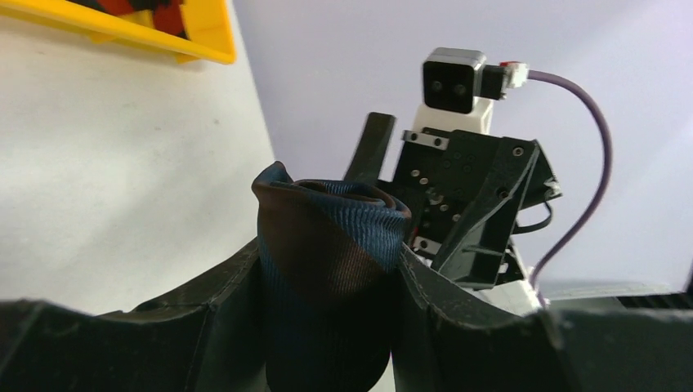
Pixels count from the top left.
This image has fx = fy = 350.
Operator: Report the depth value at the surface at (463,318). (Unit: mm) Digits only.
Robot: 64
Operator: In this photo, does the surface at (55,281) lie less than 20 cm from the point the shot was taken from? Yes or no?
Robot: no
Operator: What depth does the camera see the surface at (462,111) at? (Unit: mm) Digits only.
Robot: 269
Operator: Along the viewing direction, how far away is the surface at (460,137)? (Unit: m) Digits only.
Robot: 0.258
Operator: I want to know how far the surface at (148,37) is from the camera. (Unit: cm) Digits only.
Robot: 32.0
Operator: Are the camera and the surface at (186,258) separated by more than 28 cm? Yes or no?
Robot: yes
